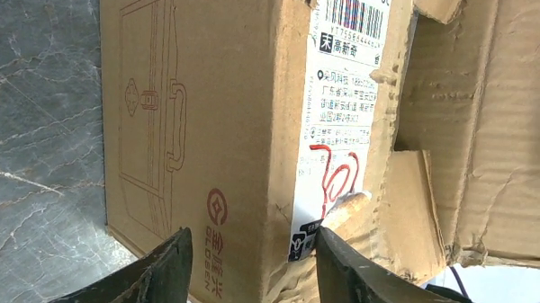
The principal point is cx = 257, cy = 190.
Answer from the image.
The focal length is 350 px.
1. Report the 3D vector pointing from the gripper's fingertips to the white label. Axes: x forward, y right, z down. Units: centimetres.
(-2.2, 3.5, -8.1)
